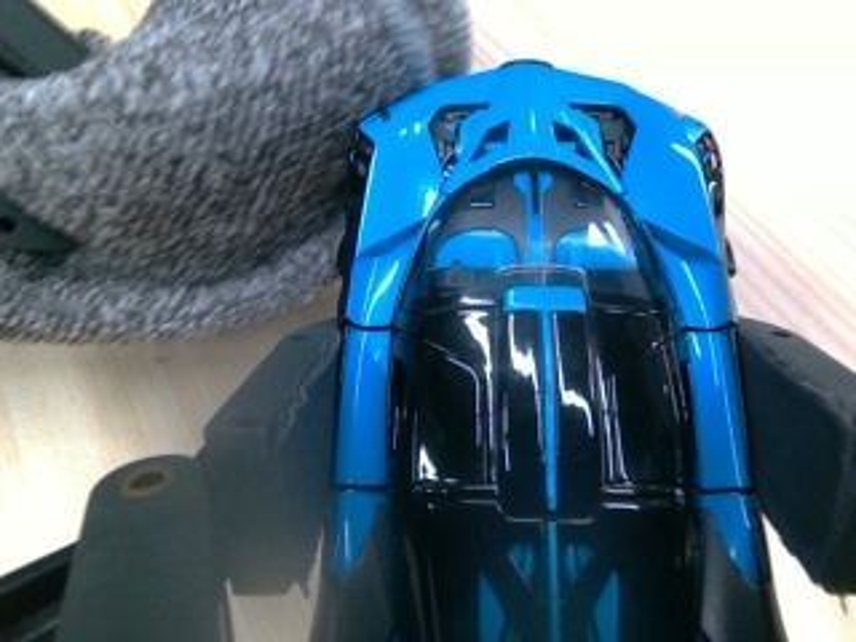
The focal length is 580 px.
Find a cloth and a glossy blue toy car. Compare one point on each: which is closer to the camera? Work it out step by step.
Cloth: at (167, 151), depth: about 10.1 cm
Glossy blue toy car: at (547, 501), depth: about 7.3 cm
Compare the depths: 7.3 < 10.1
Closer: glossy blue toy car
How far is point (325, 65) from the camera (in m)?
0.10
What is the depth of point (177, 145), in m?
0.10
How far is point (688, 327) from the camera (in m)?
0.08
